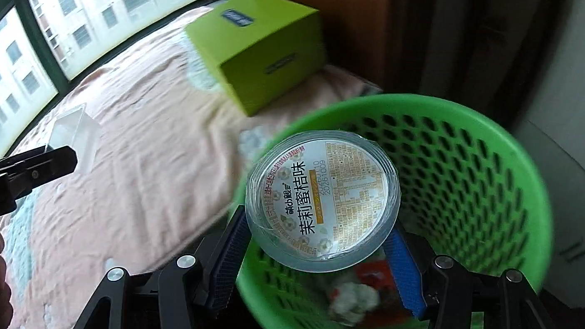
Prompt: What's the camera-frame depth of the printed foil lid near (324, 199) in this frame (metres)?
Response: 0.111

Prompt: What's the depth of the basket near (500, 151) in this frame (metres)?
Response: 0.203

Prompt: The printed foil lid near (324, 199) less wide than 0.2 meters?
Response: Yep.

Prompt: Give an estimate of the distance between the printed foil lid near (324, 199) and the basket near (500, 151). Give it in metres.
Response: 0.200

